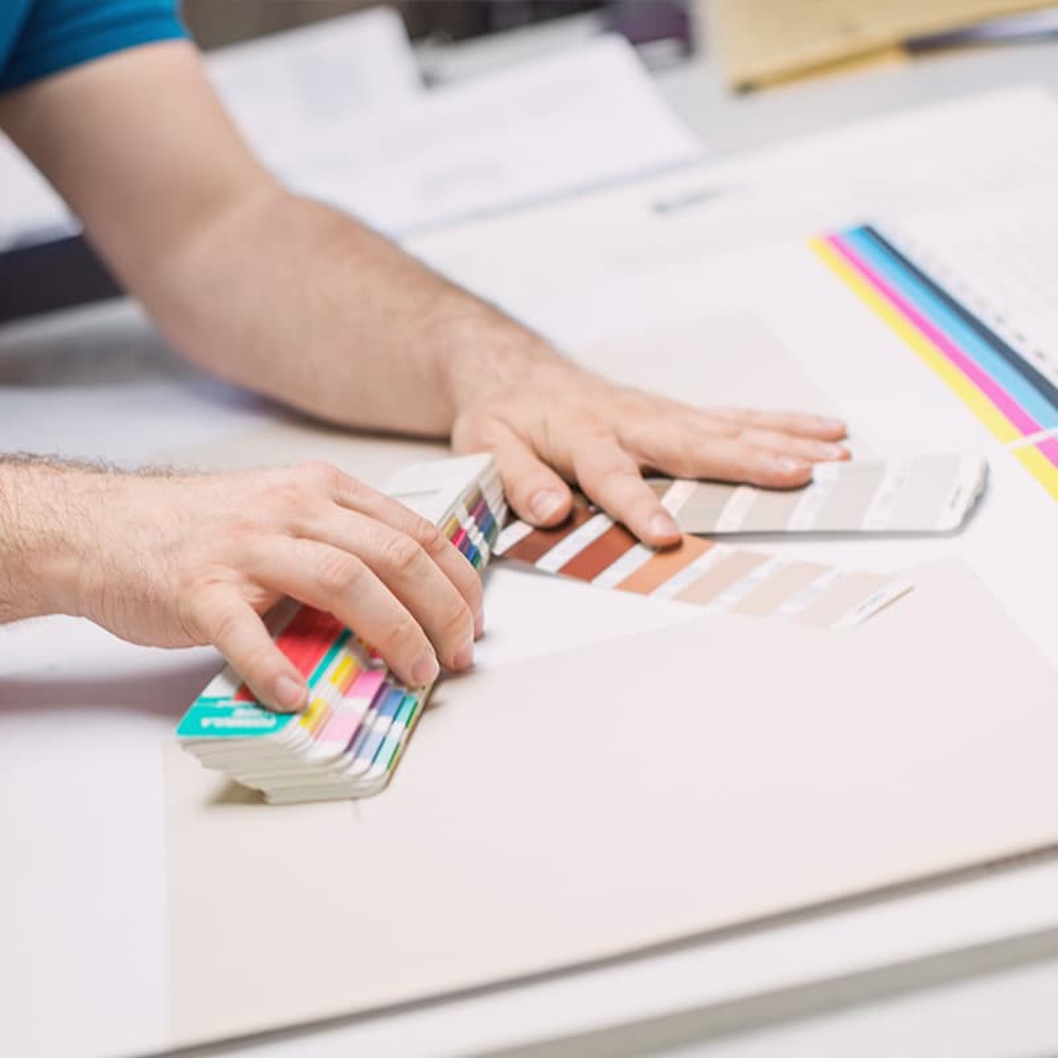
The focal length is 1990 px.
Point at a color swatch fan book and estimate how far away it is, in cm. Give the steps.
Pixel: (341, 671)
Edges: (254, 787), (492, 464)
Span in pixels = √((492 - 254)² + (787 - 464)²) = 401 px
Physical span ≈ 17.3 cm
Distance from the camera = focal length × physical span / span in pixels = 1990 × 17.3 / 401 = 85.9 cm
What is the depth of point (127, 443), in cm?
116.1
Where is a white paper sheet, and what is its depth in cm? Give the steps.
Pixel: (496, 140)
Edges: (294, 184), (667, 109)
Span in pixels = √((667 - 294)² + (184 - 109)²) = 380 px
Physical span ≈ 27.6 cm
Distance from the camera = focal length × physical span / span in pixels = 1990 × 27.6 / 380 = 144.5 cm
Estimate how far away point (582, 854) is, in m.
0.80
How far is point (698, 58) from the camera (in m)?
1.56
